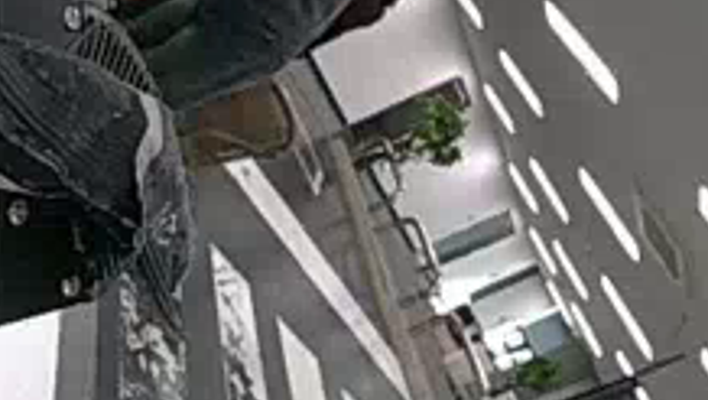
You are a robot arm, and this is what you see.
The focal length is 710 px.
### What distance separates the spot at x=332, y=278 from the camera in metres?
5.7 meters

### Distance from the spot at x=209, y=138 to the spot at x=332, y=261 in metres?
4.2 meters

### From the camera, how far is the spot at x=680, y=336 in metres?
6.6 meters

